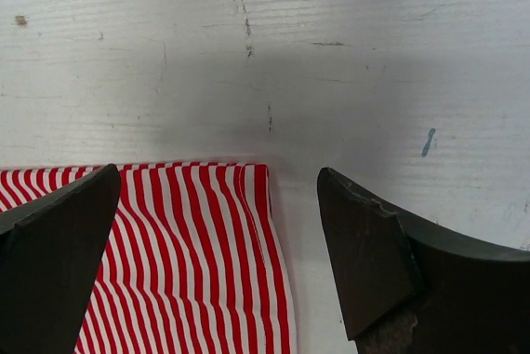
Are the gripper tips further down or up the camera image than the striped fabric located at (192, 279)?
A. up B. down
A
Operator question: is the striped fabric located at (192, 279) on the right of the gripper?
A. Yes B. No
B
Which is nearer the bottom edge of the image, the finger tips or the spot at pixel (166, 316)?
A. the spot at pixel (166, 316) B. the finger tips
A
